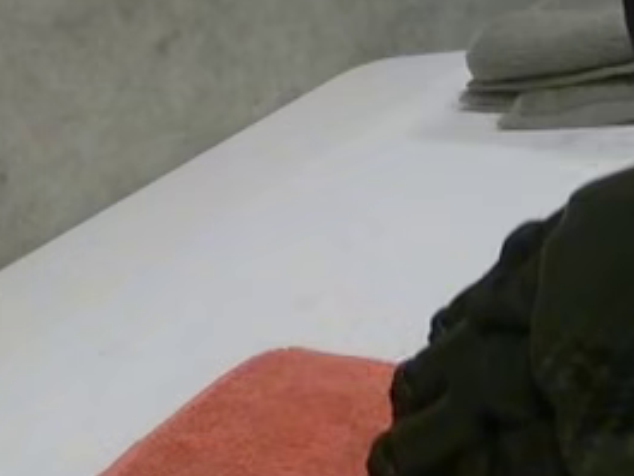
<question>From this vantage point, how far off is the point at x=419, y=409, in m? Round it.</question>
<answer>The point at x=419, y=409 sits about 0.21 m away.</answer>
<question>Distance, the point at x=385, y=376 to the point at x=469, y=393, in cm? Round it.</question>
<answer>Roughly 15 cm.</answer>
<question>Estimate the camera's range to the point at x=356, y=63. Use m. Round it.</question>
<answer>Depth: 1.03 m.</answer>
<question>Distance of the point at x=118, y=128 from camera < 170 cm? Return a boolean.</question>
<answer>True</answer>
